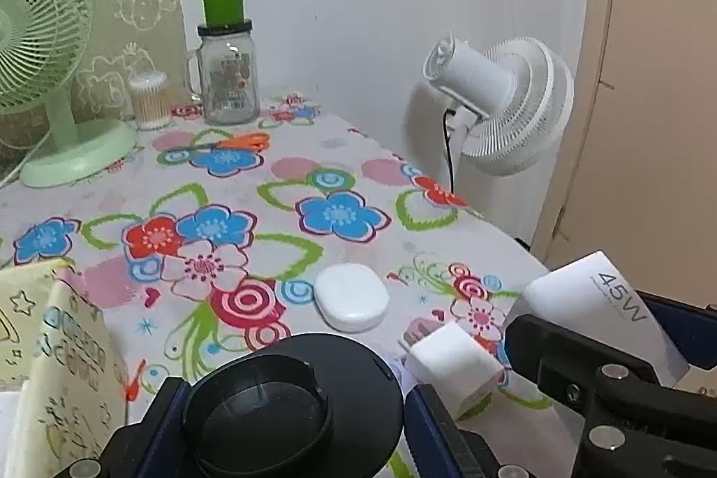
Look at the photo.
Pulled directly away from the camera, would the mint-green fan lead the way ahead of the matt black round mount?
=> yes
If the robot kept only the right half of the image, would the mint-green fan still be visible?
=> no
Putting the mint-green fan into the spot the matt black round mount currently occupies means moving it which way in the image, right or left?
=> right
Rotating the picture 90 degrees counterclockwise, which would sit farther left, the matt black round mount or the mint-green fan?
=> the mint-green fan
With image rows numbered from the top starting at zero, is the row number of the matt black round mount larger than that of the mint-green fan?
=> yes
